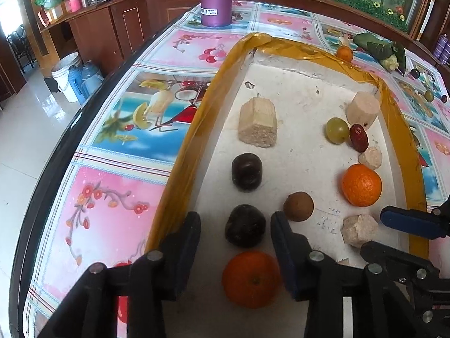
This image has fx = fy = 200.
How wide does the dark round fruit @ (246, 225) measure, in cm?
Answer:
2.4 centimeters.
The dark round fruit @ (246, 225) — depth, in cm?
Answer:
11.7 centimeters.
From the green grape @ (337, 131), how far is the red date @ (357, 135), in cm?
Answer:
2.1 centimeters.
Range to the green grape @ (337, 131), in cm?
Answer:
16.8 centimeters.
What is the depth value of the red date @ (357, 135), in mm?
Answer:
162 millimeters.
